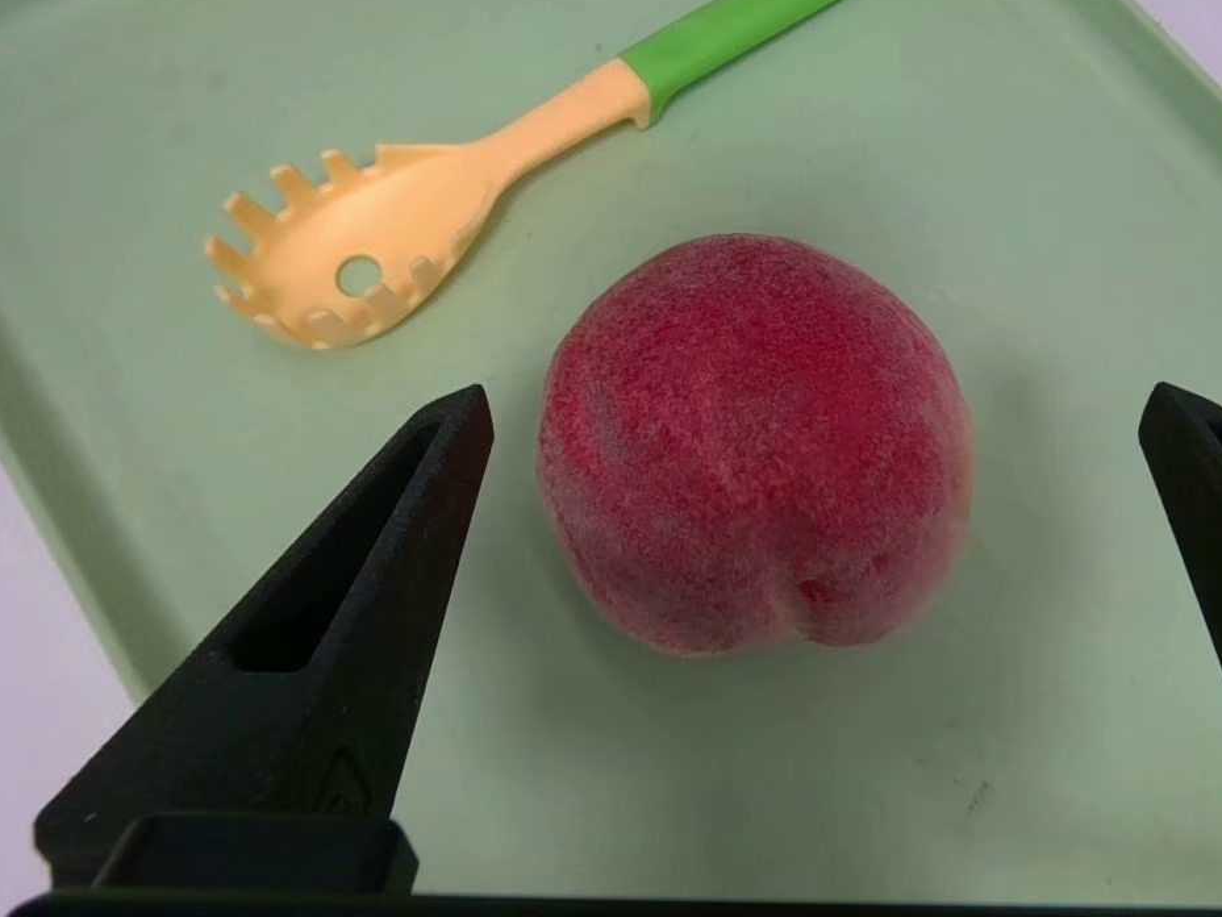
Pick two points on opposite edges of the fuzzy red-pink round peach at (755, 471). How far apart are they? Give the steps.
Real span ≈ 6.1 cm
Endpoints: (740, 235), (766, 641)
Apparent span = √((766 - 740)² + (641 - 235)²) = 407 px
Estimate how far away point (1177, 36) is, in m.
0.234
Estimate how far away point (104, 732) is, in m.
0.158
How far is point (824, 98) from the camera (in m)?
0.212
